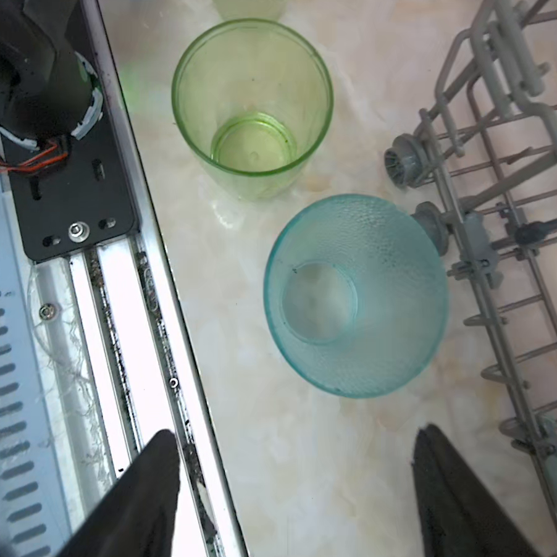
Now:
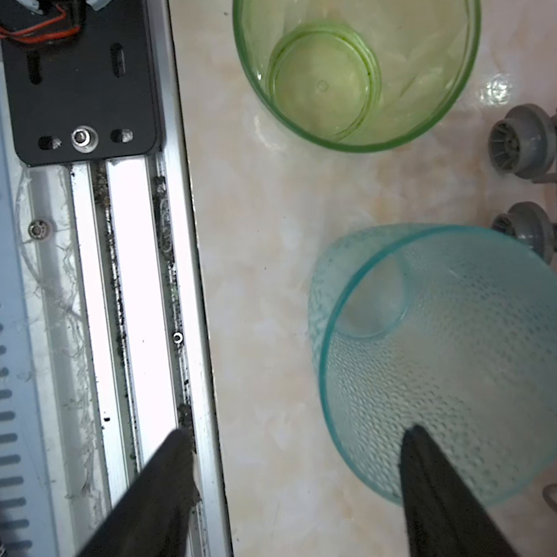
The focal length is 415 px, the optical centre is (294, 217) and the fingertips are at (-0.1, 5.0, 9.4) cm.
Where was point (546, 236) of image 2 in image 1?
[440, 223]
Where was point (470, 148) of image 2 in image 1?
[375, 177]
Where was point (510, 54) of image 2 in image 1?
[385, 107]
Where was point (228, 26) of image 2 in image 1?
[176, 129]
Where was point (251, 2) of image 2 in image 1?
[186, 107]
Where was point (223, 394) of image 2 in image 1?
[220, 423]
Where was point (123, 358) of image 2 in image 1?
[128, 413]
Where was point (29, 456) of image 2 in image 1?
[54, 522]
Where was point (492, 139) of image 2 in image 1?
[387, 165]
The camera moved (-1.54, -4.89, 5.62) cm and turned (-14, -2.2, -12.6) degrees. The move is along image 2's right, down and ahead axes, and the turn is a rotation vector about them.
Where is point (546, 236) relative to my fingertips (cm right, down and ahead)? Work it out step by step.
Match in image 1: (440, 223)
Lens distortion: small
With the camera's turn undone = (440, 223) rotated by (14, 2.2, 12.6) degrees = (467, 155)
Disparity in y = 155 - 236 = -81 px
Pixels from centre = 155 - 217 = -62 px
Depth = (focal length * move down - pixels from centre * move ahead) / disparity = (415 * (-4.89) - (-62) * 5.62) / (-81) = (-2029.35 - (-348.44)) / (-81) = -1680.91 / (-81) = 20.8 cm
Right of the camera = (x - centre x) * depth / focal length = (546 - 294) * 20.8 / 415 = 12.6 cm
Down from the camera = (y - centre y) * depth / focal length = (236 - 217) * 20.8 / 415 = 1.0 cm
From the fingertips = (right, down, depth) - fingertips = (12.6, 1.0, 20.8) - (-0.1, 5.0, 9.4) = (12.7, -4.0, 11.4) cm
Is that point where the fingertips would close? no
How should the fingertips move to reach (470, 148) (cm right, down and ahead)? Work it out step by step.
Match in image 1: (375, 177)
Lens distortion: small
With the camera's turn undone = (375, 177) rotated by (14, 2.2, 12.6) degrees = (415, 92)
Disparity in y = 92 - 148 = -56 px
Pixels from centre = 92 - 217 = -125 px
Depth = (focal length * move down - pixels from centre * move ahead) / disparity = (415 * (-4.89) - (-125) * 5.62) / (-56) = (-2029.35 - (-702.5)) / (-56) = -1326.85 / (-56) = 23.7 cm
Right of the camera ≈ 10.1 cm
Down from the camera ≈ -3.7 cm
From the fingertips = (right, down, depth) - fingertips = (10.1, -3.7, 23.7) - (-0.1, 5.0, 9.4) = (10.2, -8.7, 14.3) cm
Is that point where the fingertips would close? no
